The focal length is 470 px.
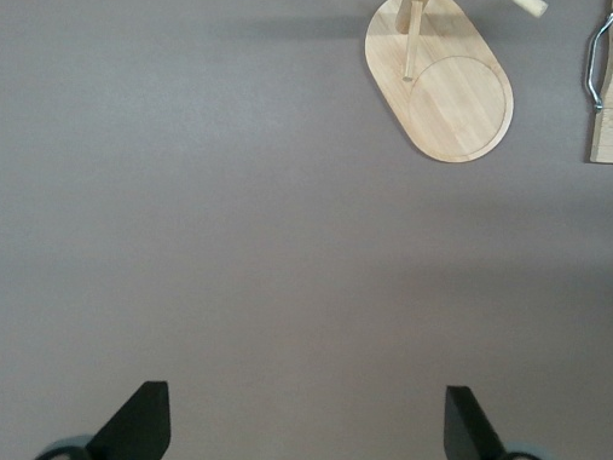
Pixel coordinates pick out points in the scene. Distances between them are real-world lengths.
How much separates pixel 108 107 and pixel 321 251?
0.33 m

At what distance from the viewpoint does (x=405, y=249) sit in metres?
0.61

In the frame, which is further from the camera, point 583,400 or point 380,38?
point 583,400

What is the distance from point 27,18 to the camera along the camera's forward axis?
0.61 m

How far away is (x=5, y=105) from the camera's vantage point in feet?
2.06

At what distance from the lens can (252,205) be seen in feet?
2.04

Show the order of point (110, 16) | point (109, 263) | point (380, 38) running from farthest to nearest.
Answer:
point (109, 263) → point (110, 16) → point (380, 38)

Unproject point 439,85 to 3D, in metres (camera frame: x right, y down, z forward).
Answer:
(0.163, -0.176, 0.563)

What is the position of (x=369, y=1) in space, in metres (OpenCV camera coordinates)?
(0.077, -0.277, 0.564)

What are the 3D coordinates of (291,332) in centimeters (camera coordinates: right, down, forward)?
(-1.9, 14.1, 64.7)

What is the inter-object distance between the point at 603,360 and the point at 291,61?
0.58 metres

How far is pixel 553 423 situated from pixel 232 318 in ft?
1.56

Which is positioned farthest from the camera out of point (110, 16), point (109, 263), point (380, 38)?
point (109, 263)

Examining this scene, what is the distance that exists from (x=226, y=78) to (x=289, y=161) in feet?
0.42

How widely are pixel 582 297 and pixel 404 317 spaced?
0.24 m

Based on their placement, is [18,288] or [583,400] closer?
[583,400]

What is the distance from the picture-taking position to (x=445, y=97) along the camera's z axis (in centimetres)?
56.5

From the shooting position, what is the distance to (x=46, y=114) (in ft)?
2.05

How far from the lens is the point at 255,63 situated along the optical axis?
59.0cm

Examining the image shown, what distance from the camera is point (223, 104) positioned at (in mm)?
603

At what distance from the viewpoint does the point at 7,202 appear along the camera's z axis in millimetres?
652

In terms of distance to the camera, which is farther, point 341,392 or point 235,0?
point 341,392

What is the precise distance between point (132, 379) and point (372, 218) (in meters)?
0.41
